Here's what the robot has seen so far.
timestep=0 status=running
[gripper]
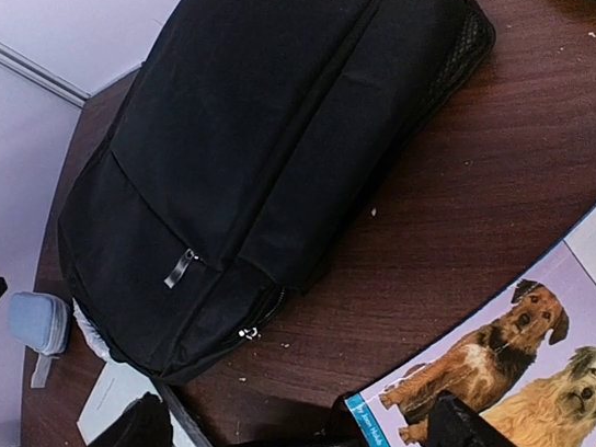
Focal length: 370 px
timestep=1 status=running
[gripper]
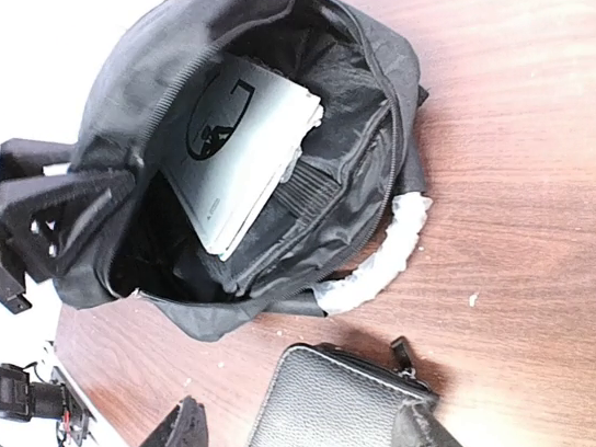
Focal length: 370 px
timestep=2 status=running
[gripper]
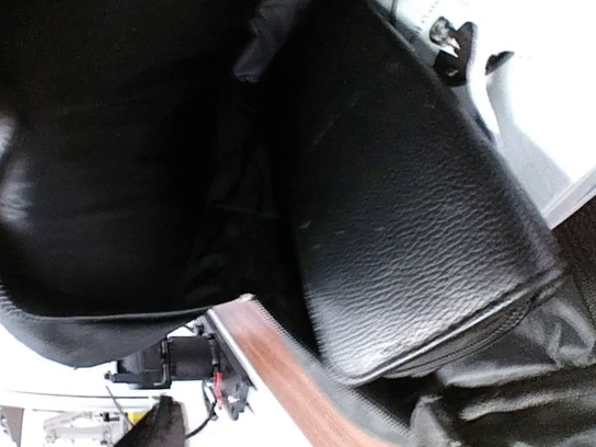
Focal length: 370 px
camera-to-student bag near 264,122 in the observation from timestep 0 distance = 23.1cm.
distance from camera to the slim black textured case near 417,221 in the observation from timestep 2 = 12.2cm.
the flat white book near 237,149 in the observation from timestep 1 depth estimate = 26.2cm.
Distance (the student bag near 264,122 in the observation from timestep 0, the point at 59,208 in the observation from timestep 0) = 49.5cm.
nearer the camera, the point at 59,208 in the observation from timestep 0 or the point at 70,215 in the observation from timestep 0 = The point at 70,215 in the observation from timestep 0.
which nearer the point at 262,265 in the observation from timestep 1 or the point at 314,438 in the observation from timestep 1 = The point at 314,438 in the observation from timestep 1.
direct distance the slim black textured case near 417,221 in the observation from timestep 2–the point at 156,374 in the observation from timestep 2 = 38.9cm.
